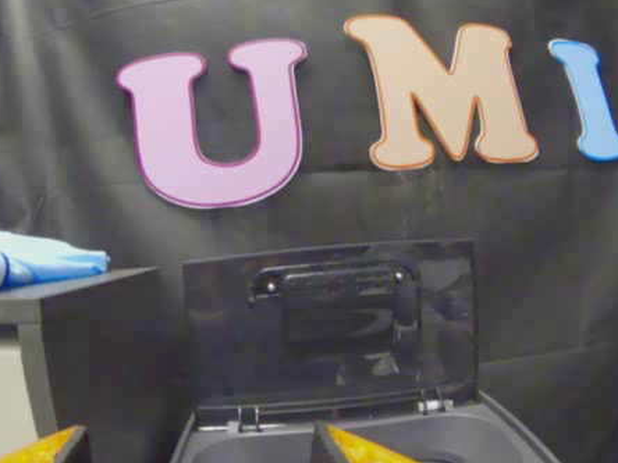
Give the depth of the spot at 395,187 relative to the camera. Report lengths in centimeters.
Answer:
Seen from the camera, the spot at 395,187 lies at a depth of 72.7 centimeters.
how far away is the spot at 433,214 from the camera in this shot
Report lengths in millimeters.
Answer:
The distance between the lens and the spot at 433,214 is 733 millimeters.
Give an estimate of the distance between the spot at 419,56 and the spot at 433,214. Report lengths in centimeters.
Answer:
From the spot at 419,56 to the spot at 433,214 it is 30.6 centimeters.
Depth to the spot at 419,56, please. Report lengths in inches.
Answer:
Measured from the camera, the spot at 419,56 is 28.0 inches away.
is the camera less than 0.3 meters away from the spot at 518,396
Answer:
No
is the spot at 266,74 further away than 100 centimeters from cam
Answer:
No
